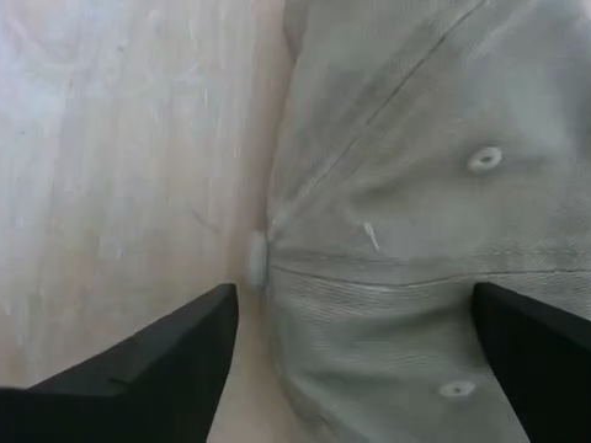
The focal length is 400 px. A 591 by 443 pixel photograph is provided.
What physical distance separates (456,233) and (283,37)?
0.274ft

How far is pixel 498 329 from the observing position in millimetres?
91

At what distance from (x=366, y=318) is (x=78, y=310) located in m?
0.074

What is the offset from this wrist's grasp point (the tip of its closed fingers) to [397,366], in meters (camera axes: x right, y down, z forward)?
(0.013, 0.020, 0.000)

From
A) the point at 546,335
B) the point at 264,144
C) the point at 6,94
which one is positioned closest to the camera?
the point at 546,335

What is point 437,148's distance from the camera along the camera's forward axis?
0.339 ft

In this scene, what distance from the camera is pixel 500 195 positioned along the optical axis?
0.351 feet

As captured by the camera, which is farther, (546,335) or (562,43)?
(562,43)

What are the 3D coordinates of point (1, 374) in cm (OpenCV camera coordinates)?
(-6.9, 3.6, 9.6)

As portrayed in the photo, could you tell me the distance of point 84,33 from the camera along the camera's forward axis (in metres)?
0.107

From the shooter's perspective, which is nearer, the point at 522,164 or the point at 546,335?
the point at 546,335

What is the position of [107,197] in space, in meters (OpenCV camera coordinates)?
(-0.050, -0.006, 0.108)

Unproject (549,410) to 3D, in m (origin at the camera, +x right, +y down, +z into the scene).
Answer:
(0.049, 0.037, 0.074)

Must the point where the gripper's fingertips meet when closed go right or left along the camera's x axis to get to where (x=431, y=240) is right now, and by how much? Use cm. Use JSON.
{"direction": "right", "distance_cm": 2.1}

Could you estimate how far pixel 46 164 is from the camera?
10.2 centimetres

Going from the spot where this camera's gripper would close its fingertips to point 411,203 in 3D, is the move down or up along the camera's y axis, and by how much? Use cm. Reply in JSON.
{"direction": "up", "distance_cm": 2.5}

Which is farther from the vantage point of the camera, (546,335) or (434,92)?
(434,92)

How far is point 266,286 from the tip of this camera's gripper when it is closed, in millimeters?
24

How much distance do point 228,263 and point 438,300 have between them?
2.41 inches

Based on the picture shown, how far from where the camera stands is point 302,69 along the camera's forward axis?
11.2cm

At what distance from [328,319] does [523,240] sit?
0.058 metres

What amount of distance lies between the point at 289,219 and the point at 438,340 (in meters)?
0.053

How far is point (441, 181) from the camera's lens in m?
0.105

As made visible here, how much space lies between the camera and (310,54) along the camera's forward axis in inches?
4.35

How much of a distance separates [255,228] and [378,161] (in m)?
0.044

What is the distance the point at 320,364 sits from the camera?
0.109 metres

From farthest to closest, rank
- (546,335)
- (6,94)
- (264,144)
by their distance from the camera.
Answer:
(264,144), (6,94), (546,335)
